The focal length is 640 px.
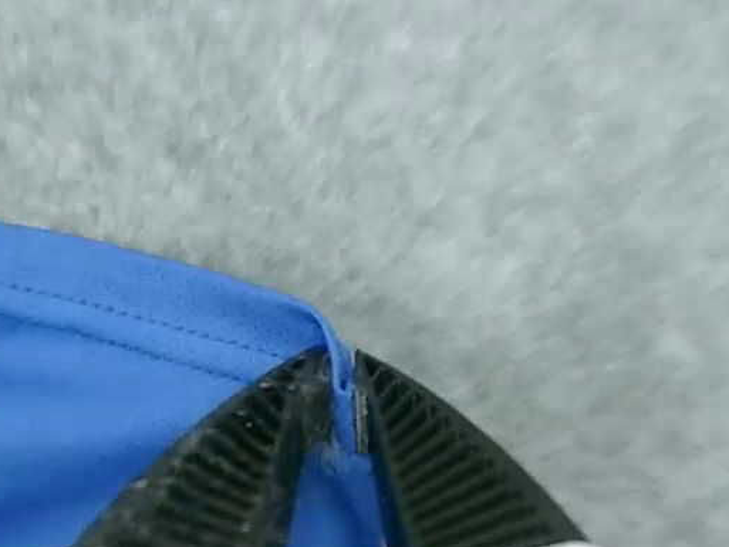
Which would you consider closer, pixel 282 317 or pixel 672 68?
pixel 282 317

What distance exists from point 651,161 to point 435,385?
0.321ft

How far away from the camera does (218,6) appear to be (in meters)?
0.17

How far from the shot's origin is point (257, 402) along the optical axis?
0.11 metres

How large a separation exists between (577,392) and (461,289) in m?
0.05

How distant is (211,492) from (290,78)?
0.12 metres

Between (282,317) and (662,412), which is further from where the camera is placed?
(662,412)

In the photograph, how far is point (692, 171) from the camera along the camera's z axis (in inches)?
7.96

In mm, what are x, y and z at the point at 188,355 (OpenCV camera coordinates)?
(-40, 19, 148)

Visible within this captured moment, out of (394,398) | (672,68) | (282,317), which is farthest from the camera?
(672,68)

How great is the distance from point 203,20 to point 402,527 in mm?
136

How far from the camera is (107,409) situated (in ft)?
0.48

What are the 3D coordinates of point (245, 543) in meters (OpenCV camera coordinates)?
(-0.016, 0.036, 0.085)

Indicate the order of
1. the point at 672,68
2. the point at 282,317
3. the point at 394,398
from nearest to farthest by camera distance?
the point at 394,398 < the point at 282,317 < the point at 672,68

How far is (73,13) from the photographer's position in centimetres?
16.0

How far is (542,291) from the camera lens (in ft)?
0.61

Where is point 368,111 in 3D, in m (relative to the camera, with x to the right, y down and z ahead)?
(0.001, -0.044, 0.177)

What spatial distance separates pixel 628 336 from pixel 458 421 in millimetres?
107

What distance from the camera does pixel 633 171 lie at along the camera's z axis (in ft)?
0.65

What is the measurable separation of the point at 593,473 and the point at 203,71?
0.16 m

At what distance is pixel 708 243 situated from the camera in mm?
202

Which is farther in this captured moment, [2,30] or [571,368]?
[571,368]

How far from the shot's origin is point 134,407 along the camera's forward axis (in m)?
0.15
